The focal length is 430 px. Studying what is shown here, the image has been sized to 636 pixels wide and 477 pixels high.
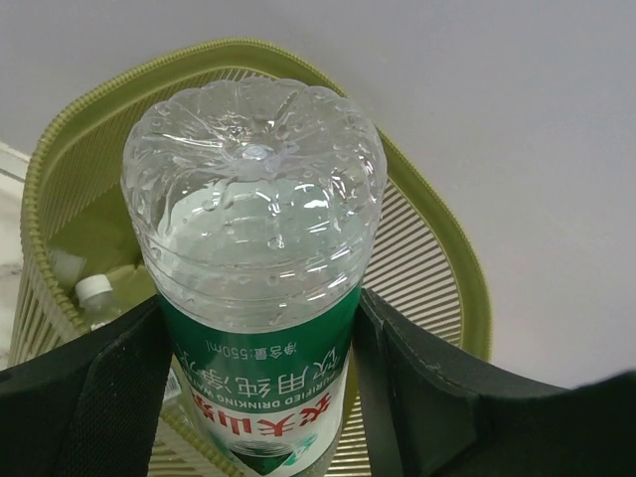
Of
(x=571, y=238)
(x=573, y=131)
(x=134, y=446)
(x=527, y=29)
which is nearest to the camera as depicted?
(x=134, y=446)

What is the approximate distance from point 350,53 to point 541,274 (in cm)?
38.9

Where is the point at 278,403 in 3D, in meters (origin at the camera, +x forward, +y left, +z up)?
(0.123, 0.011, -0.048)

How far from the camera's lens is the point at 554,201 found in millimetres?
457

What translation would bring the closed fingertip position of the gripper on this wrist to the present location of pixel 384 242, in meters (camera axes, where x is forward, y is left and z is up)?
(0.207, -0.072, 0.017)

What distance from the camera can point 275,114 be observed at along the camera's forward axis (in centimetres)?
11.3

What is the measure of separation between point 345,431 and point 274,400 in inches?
7.66

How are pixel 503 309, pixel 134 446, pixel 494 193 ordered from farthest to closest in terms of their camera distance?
pixel 503 309 > pixel 494 193 > pixel 134 446

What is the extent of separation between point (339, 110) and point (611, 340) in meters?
0.753

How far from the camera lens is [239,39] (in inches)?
9.87

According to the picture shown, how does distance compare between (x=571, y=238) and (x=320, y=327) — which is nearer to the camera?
(x=320, y=327)

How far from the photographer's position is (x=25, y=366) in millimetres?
78

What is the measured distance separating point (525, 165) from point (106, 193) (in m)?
0.367

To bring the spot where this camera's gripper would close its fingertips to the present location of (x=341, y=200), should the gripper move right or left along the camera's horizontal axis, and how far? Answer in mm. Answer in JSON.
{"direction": "right", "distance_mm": 24}

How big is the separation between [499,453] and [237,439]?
0.330 feet

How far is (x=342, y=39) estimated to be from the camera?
13.08 inches

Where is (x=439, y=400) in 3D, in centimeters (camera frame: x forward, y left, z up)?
(6.8, -1.9, -2.5)

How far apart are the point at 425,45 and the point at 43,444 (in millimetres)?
346

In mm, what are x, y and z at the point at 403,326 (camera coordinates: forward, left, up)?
(108, -21, -22)

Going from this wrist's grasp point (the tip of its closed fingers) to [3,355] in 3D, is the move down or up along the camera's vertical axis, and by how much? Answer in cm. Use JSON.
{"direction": "down", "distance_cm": 8.1}

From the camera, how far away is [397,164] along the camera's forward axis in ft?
1.059

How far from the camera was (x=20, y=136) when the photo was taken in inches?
16.99

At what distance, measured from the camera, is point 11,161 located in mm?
436

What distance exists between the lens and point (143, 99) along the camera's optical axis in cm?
20.5

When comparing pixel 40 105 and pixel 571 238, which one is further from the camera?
pixel 571 238

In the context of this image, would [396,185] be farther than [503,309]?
No

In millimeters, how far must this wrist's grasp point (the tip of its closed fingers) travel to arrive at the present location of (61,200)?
117
